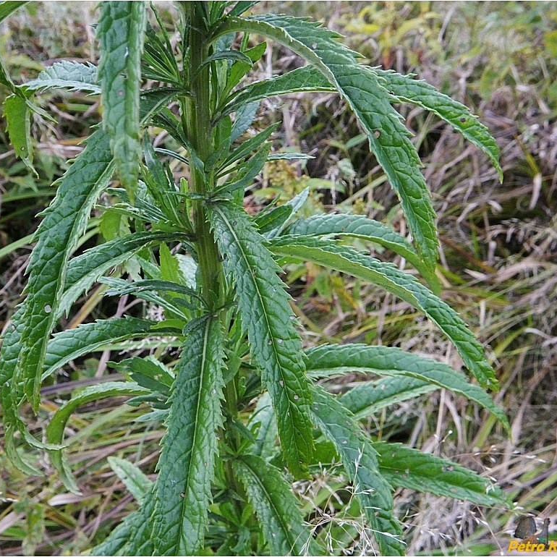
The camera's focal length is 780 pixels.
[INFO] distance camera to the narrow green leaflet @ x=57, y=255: 254 mm.
